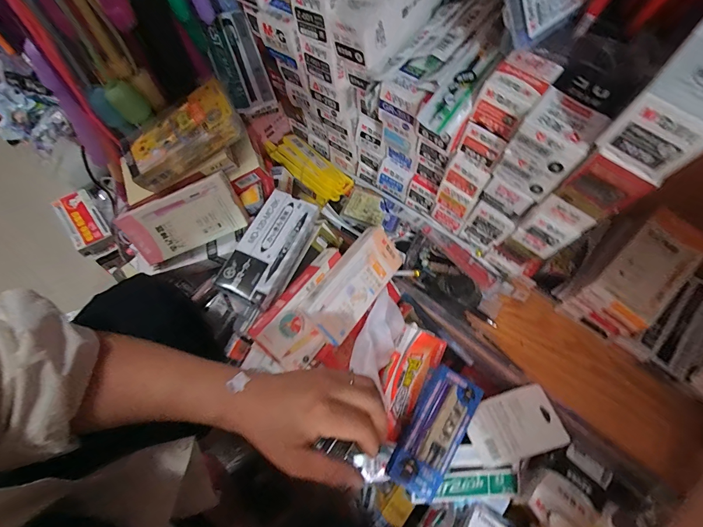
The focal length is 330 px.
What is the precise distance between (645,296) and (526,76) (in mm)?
291

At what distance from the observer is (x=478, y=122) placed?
0.311 metres

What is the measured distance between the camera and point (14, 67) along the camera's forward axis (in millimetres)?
823

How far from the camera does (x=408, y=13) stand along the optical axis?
0.336m

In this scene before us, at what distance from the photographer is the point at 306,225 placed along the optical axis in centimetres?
42.4

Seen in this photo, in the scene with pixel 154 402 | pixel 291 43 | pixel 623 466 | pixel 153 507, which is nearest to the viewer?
pixel 154 402

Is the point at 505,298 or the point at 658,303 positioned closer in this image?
the point at 658,303

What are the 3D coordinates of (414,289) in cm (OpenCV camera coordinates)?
(9.1, 3.8, 47.9)

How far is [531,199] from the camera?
1.074 ft

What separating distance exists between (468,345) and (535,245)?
0.167 m

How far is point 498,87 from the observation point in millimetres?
279

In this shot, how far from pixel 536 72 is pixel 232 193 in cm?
34.2

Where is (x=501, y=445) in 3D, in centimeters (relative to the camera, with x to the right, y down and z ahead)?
(20.0, 24.4, 44.1)

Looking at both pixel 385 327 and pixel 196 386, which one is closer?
pixel 196 386

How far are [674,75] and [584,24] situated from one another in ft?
0.332

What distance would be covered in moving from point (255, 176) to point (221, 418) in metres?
0.289

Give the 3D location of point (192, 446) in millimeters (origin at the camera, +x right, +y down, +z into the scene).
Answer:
(-178, 204, 368)

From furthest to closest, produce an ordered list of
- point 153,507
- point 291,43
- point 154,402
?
point 291,43 → point 153,507 → point 154,402

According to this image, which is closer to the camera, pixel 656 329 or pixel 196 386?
pixel 196 386

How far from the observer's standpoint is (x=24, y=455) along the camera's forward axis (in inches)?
9.70

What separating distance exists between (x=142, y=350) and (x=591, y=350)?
541 millimetres

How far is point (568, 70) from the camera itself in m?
0.279

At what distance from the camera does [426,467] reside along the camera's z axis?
42.3 cm
